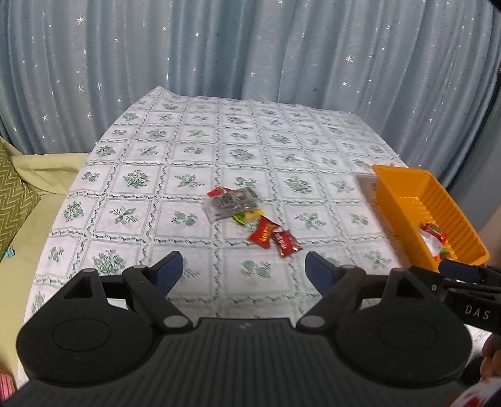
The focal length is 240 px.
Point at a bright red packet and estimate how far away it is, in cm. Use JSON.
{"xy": [261, 235], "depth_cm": 32.9}
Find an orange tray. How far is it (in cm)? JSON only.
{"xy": [411, 198], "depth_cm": 45.5}
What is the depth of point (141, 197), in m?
0.368
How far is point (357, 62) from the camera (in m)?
0.680
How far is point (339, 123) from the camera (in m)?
0.701
